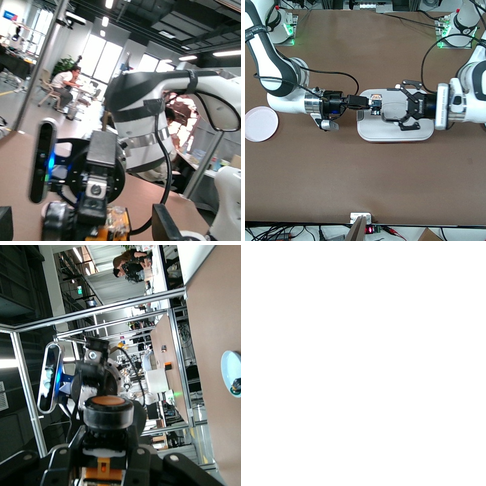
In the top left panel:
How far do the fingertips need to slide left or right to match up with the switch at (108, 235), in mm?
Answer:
Right: 20mm.
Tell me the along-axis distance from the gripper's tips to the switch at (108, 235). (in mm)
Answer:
52mm.
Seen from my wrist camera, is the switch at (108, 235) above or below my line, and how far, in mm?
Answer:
Down: 51mm.
